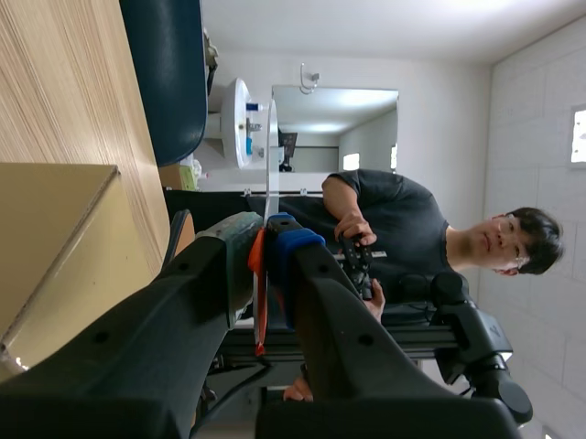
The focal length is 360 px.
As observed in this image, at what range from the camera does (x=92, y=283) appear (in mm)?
145

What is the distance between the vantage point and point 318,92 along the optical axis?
2.543 meters

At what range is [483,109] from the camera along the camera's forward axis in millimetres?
2567

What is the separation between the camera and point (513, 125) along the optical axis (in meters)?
2.330

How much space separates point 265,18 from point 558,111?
67.68 inches

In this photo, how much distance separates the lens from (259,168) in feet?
7.776

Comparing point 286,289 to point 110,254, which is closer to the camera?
point 286,289

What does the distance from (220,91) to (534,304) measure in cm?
245.9

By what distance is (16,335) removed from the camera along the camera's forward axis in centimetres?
10.4

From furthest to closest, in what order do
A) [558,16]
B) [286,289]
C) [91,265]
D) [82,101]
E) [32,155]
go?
[558,16] > [82,101] > [32,155] > [91,265] > [286,289]

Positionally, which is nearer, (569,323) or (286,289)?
(286,289)

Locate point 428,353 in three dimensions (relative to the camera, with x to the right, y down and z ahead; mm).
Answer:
(319, 334, 871)

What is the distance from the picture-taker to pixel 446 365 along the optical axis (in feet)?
2.843

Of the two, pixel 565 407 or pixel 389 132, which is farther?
pixel 389 132

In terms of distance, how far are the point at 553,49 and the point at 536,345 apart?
5.708 ft

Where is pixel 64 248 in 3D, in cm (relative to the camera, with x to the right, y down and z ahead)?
(-8.5, 1.1, 12.9)

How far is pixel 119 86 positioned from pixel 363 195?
79.7 centimetres

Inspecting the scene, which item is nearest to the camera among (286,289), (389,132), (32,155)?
(286,289)

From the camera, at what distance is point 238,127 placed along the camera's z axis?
2.280 metres

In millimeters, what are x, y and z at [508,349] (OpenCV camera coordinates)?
(488, 309, 824)

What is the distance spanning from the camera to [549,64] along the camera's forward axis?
202.8 cm

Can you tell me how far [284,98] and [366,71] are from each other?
2.010 feet

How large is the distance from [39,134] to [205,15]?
2.032 meters
